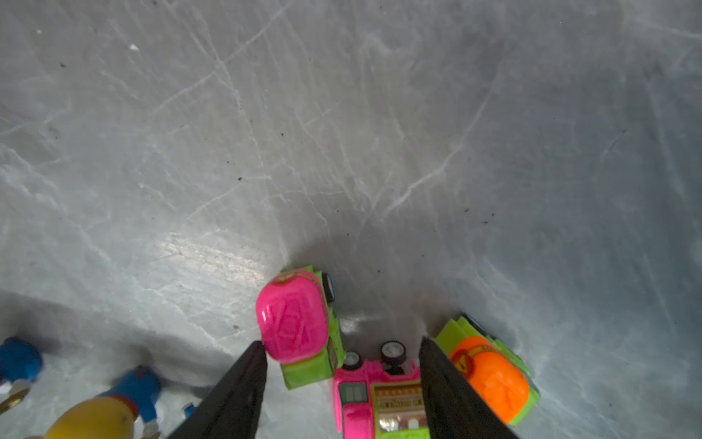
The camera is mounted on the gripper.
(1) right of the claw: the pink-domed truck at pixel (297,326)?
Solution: no
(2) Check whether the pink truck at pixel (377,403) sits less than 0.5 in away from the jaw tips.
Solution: no
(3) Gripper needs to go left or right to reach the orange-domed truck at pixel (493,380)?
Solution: right
